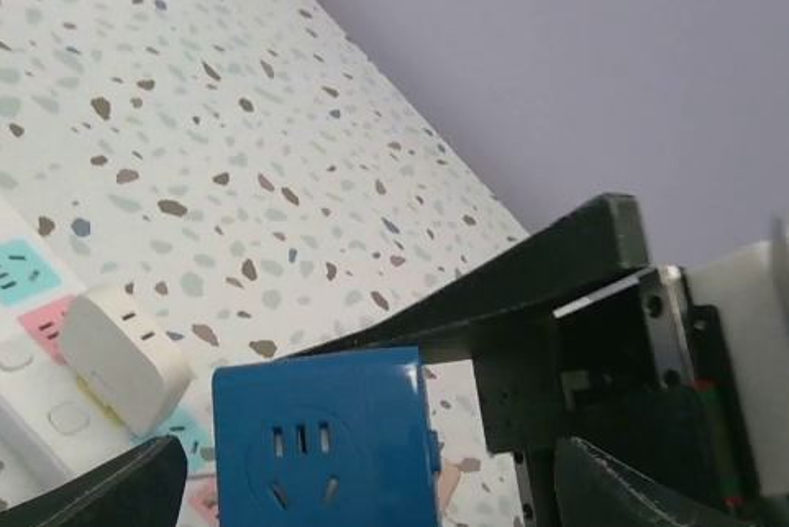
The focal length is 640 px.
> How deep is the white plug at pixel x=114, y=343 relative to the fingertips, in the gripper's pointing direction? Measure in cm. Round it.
Ignoring sideways offset, the white plug at pixel x=114, y=343 is ahead of the fingertips along the approach axis by 11 cm.
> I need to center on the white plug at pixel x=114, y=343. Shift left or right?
In the photo, the white plug at pixel x=114, y=343 is found to the left of the gripper.
